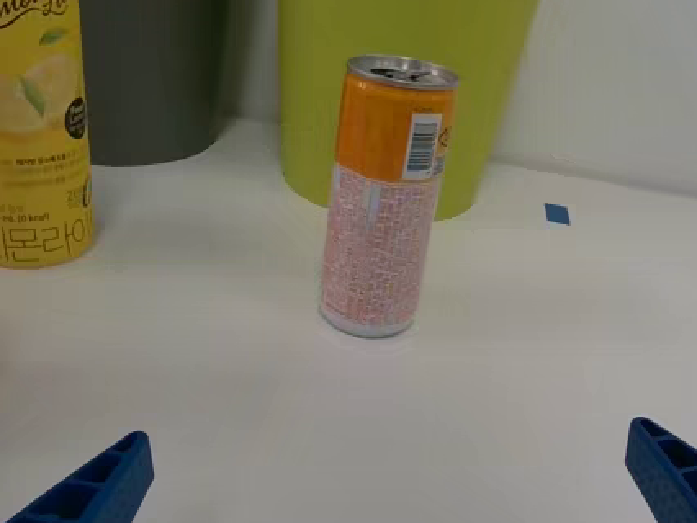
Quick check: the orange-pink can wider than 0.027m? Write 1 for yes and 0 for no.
1
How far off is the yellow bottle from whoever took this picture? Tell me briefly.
Depth: 0.302m.
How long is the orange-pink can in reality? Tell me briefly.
It comes to about 0.139m.
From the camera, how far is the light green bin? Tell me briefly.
I'd say 0.385m.
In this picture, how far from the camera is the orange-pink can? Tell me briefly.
Somewhere near 0.291m.
